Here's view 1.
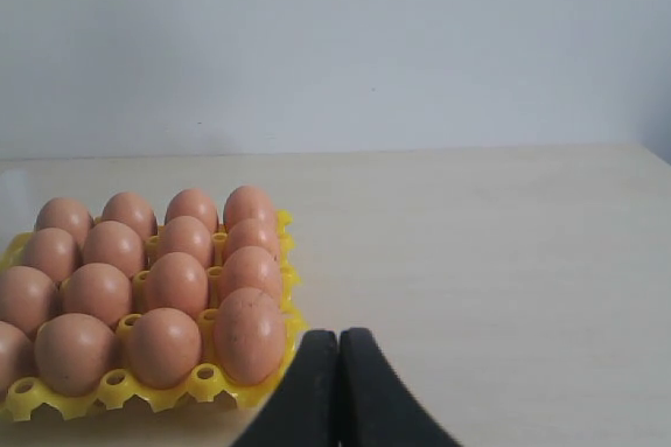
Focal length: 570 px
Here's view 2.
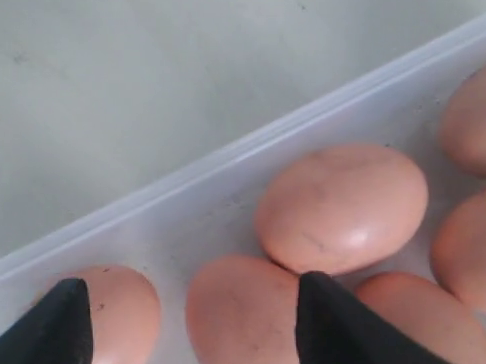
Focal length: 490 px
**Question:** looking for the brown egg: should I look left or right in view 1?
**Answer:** Left.

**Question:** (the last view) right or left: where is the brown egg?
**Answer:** Right.

